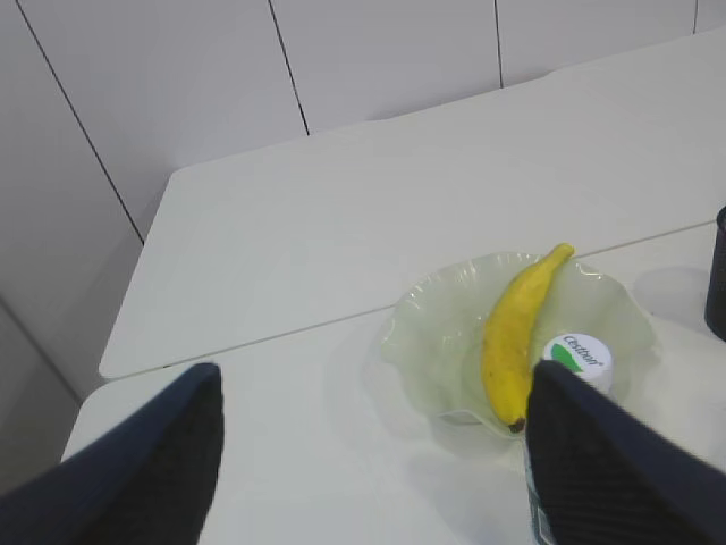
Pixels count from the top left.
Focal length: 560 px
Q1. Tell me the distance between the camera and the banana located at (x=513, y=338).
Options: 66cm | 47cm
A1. 47cm

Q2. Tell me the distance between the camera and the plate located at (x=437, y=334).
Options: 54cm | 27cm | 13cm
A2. 54cm

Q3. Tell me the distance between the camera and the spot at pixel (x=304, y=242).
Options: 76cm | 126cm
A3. 76cm

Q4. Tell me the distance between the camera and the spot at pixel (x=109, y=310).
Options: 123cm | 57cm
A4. 123cm

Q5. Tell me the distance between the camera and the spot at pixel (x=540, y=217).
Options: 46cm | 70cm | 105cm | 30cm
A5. 70cm

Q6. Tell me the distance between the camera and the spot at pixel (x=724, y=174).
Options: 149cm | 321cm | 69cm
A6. 69cm

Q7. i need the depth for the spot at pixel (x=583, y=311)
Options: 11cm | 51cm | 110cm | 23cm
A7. 51cm

